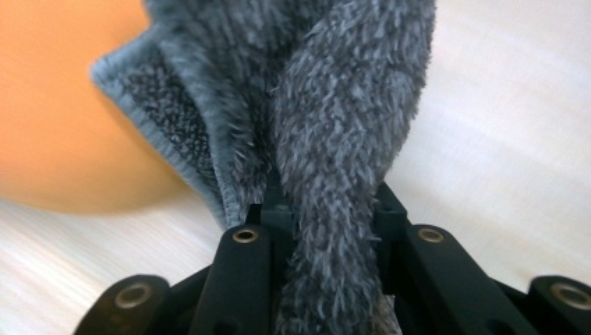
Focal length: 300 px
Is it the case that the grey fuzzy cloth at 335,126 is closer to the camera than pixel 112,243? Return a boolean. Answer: true
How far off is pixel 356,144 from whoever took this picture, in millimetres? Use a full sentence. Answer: The distance between the lens and pixel 356,144 is 73 millimetres.
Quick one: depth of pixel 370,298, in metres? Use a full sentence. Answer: The depth of pixel 370,298 is 0.069 metres.
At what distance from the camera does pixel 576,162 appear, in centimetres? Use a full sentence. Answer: Pixel 576,162 appears at a camera distance of 15.7 centimetres.
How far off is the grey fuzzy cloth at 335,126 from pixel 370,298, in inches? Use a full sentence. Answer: The actual distance between pixel 370,298 and the grey fuzzy cloth at 335,126 is close to 1.6 inches.
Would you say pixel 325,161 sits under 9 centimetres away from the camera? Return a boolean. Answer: true
